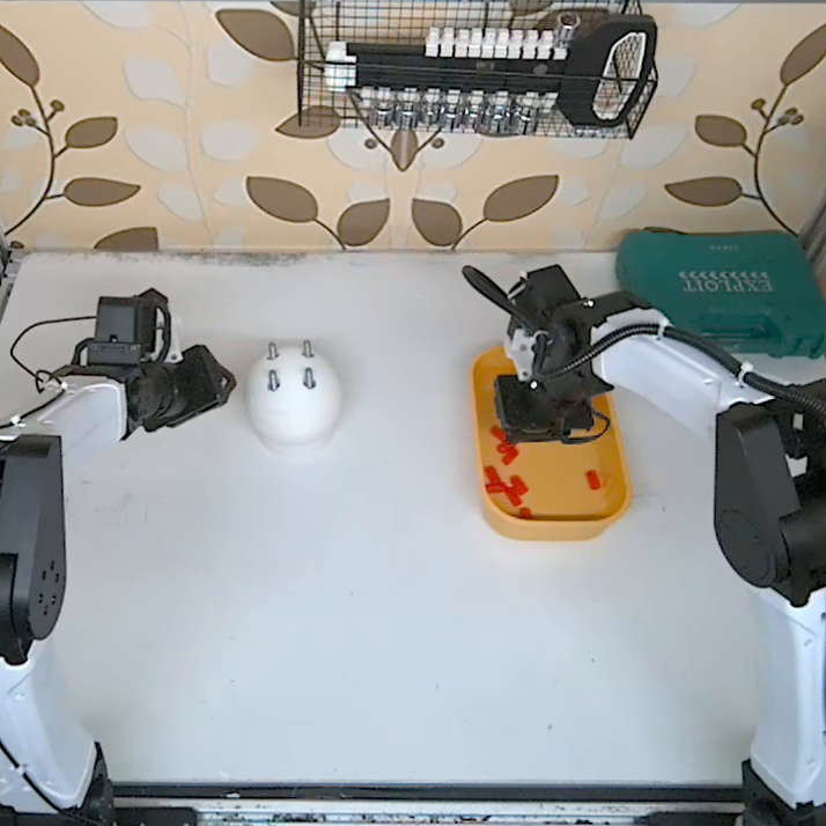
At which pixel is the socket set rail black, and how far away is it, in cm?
(520, 76), 84.8 cm
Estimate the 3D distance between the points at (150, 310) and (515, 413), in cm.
39.4
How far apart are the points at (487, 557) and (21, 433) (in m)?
0.570
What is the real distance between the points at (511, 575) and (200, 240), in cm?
64.8
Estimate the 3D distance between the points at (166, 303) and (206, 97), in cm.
28.2
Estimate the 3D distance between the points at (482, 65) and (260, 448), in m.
0.502
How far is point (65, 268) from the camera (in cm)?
123.3
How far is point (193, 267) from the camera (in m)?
1.227
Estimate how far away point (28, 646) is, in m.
0.539
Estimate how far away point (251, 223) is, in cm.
123.0
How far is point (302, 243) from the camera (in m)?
1.259
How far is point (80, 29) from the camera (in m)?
0.993
